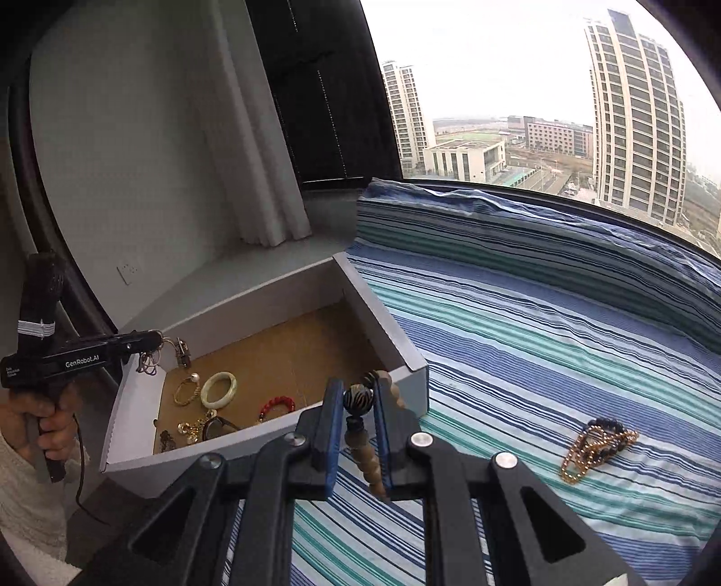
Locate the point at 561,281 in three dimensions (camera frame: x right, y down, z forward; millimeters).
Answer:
(403, -58, 435)

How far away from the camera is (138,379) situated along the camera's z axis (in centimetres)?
39.7

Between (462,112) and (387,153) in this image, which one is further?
(387,153)

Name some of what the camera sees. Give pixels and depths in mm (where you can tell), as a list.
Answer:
- striped pillow (518, 226): 458 mm
- red bead bracelet (275, 402)
- wooden bead bracelet (365, 451)

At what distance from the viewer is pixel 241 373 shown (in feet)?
1.498

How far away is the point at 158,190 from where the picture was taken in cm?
74.6

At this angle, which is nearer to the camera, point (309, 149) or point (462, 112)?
point (462, 112)

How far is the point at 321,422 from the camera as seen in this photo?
0.279 ft

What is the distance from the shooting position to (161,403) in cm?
43.4

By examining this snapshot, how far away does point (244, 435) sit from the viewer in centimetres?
25.0

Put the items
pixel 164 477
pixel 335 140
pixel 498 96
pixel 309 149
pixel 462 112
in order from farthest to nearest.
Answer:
pixel 309 149 > pixel 335 140 > pixel 462 112 > pixel 498 96 > pixel 164 477

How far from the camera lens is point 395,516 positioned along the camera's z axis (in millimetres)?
239

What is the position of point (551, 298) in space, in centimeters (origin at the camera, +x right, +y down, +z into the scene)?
(36.2, -2.5, 42.5)

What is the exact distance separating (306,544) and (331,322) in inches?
14.70

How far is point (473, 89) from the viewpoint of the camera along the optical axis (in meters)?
0.456

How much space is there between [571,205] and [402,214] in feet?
1.346

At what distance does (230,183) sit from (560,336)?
1.044 metres

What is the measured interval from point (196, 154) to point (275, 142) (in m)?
0.389
